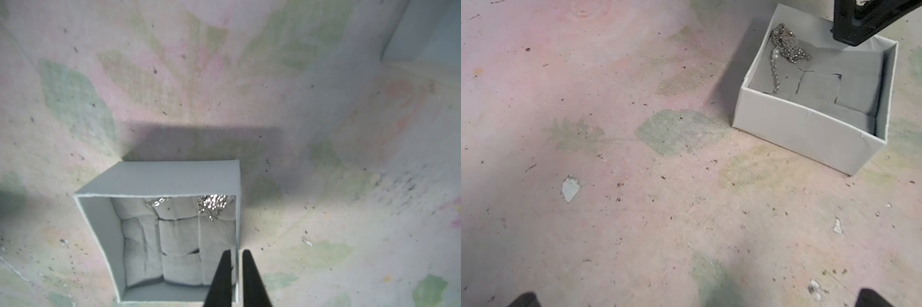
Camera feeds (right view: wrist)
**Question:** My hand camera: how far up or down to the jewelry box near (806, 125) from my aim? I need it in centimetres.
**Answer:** I'd say 1.2 centimeters up.

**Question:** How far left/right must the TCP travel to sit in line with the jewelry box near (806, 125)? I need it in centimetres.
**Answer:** Best guess: 5.5 centimeters right.

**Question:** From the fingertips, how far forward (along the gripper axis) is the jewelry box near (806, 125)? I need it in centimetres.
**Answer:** 7.7 centimeters.

